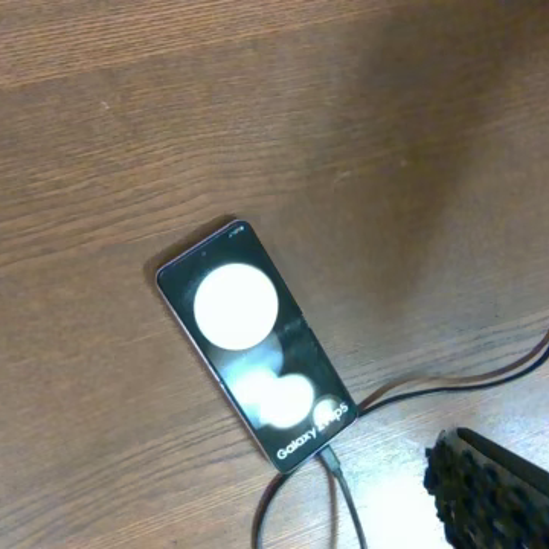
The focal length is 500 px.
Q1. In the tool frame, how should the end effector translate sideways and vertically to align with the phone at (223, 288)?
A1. 0.007 metres to the right, 0.074 metres down.

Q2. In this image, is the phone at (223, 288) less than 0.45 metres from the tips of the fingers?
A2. Yes.

